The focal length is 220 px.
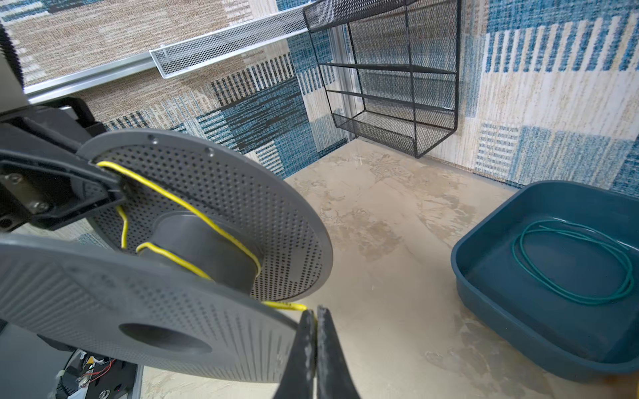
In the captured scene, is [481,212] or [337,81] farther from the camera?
[337,81]

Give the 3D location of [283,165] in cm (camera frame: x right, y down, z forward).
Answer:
(-11.5, -10.4, 79.5)

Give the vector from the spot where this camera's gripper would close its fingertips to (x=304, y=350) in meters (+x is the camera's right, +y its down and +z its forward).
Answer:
(-0.003, -0.005, -0.024)

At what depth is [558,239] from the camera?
0.336 meters

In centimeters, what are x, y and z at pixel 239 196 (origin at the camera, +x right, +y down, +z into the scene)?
(-4.3, 0.0, 12.7)

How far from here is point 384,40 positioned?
0.573 metres

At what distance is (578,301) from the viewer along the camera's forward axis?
0.890ft

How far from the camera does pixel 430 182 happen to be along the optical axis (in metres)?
0.517

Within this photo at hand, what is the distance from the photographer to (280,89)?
27.38 inches

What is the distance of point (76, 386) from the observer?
1.235ft

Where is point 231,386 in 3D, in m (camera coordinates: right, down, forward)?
(-0.118, 0.248, 0.313)

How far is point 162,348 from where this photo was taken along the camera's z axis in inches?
5.24

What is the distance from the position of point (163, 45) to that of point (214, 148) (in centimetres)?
56.9

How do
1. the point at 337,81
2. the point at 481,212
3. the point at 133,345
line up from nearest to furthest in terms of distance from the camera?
the point at 133,345 < the point at 481,212 < the point at 337,81

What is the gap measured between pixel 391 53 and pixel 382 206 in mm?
374

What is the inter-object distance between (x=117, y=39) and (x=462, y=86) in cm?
75.4

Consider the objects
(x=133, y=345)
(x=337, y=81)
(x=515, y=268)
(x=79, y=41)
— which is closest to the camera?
(x=133, y=345)

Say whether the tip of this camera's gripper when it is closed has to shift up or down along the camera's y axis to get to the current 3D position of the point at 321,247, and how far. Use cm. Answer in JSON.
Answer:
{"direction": "up", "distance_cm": 2.1}

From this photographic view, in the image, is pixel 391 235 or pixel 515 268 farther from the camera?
pixel 391 235

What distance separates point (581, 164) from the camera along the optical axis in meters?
0.365

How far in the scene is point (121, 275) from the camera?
0.246ft

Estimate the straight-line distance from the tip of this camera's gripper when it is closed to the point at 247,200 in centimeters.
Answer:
7.0

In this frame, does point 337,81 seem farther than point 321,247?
Yes

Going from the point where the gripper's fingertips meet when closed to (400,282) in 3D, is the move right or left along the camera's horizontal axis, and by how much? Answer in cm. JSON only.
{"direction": "right", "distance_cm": 13.6}

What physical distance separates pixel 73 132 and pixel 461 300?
0.423m

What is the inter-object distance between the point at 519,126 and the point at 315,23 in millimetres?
482

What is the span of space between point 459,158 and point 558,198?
22.7cm
